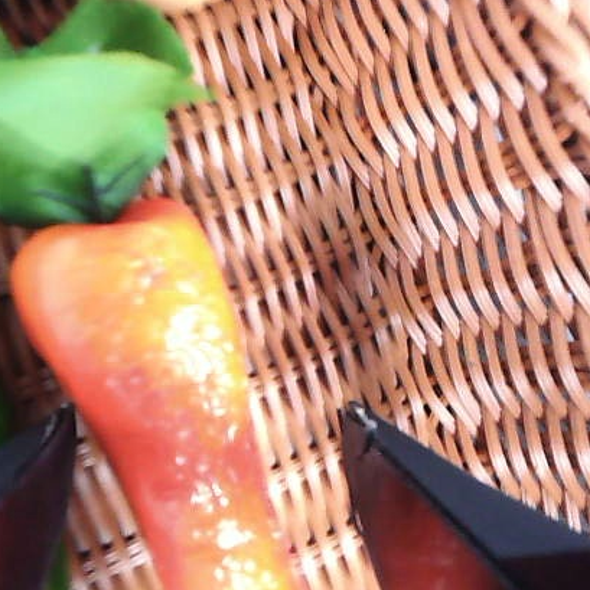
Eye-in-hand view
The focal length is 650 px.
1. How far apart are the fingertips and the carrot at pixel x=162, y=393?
2.5 centimeters
